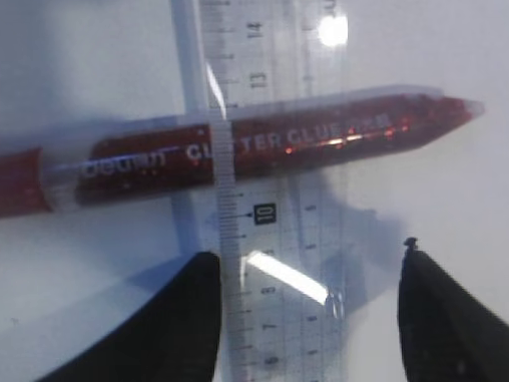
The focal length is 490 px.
**Question:** the 3d offset from hand to the red glitter glue pen at (283, 138) in hand frame
[1] left: 0.6 cm; down: 3.8 cm; back: 0.1 cm
[2] left: 0.6 cm; up: 3.8 cm; back: 0.1 cm
**Answer:** [2] left: 0.6 cm; up: 3.8 cm; back: 0.1 cm

